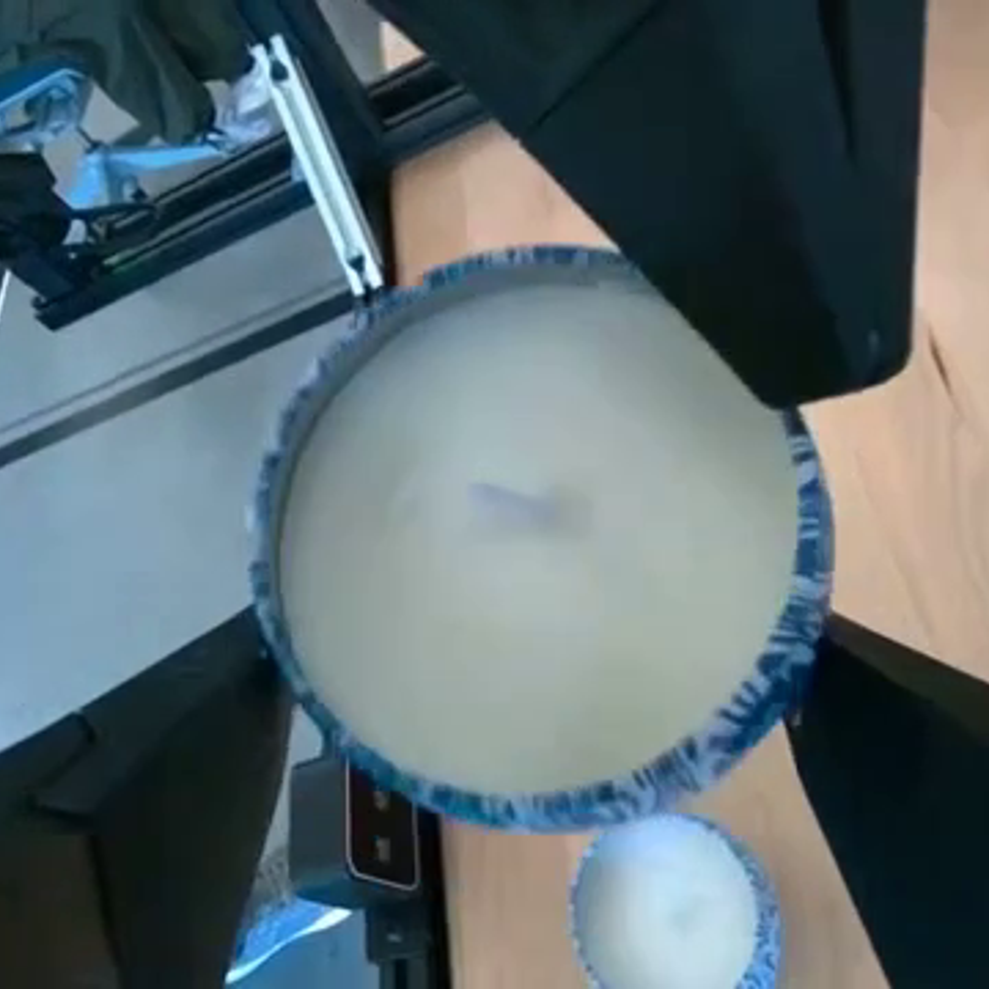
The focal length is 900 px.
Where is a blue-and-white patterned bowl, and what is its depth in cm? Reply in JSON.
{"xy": [537, 537], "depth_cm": 10.3}
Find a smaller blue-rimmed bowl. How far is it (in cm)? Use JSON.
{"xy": [674, 899], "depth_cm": 27.0}
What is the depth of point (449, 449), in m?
0.107
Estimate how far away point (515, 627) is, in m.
0.099
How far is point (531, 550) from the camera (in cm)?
10.2
